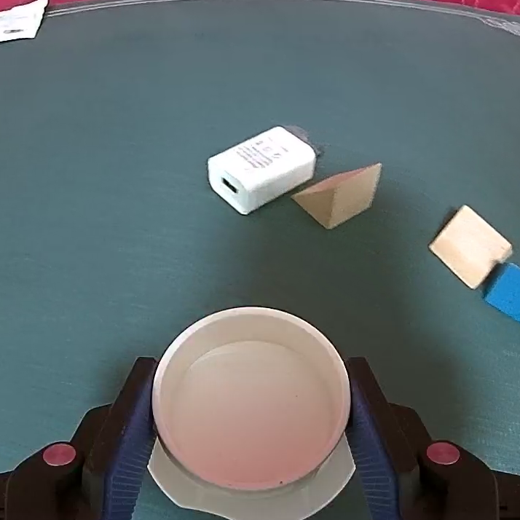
Moving the tan cube @ (468, 246) toward the white plug adapter: is that a move to the left or to the right in this view?
=> Left.
Compared with the tan cube @ (468, 246), is the white dish @ (282, 505) on the right or the left in the picture?
=> Left.
Does sliding the white dish @ (282, 505) across to the white plug adapter bring it closer to the camera or take it farther from the camera?
=> Farther.
depth relative to the camera, the white dish @ (282, 505) vs the tan cube @ (468, 246): farther or closer?
=> Closer.
In terms of width, is the white plug adapter larger than 3 inches? Answer yes or no.
=> No.
